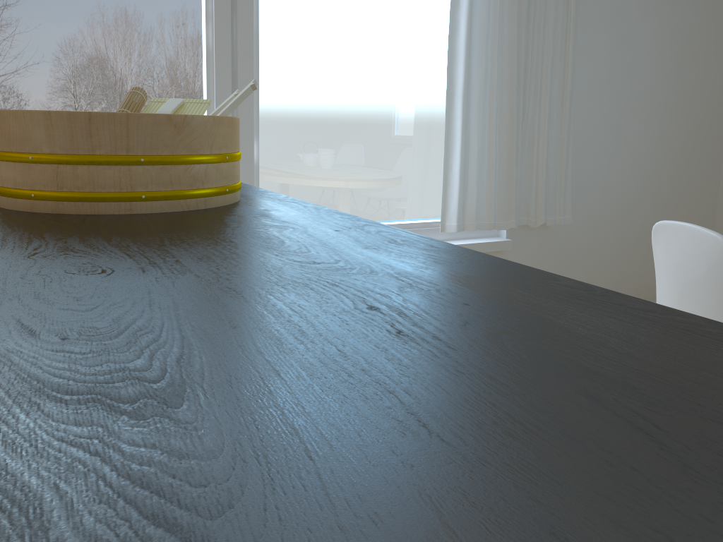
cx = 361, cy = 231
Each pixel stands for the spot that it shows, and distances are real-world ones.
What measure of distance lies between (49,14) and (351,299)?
2.11 meters

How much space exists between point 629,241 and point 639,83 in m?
0.87

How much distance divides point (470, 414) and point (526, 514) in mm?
73

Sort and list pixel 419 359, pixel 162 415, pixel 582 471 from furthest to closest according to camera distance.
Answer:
1. pixel 419 359
2. pixel 162 415
3. pixel 582 471

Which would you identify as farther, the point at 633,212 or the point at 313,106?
the point at 633,212

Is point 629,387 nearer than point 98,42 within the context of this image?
Yes

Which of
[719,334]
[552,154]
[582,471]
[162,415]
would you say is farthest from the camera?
[552,154]

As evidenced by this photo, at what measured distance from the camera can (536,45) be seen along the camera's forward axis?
2.93 m

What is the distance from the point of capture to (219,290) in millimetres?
478

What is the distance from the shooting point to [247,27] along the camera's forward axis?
7.89 ft

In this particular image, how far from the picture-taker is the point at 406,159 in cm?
288

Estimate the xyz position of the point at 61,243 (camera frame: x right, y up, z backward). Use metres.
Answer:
(-0.31, -0.01, -0.64)

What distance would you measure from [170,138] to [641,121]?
3195 millimetres

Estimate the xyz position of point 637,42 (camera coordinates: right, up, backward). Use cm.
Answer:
(147, 101, -334)

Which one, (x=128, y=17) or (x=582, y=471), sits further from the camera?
(x=128, y=17)

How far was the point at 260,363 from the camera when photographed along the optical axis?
333 mm

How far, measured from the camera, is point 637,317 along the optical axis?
436mm

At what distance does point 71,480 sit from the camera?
222 millimetres

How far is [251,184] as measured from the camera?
251cm

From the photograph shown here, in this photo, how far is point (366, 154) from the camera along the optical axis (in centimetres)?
278

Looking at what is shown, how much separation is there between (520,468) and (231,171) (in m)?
0.82

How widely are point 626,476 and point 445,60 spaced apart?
9.26ft

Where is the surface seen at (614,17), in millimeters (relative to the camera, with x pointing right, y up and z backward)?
(1311, 1106, -3236)
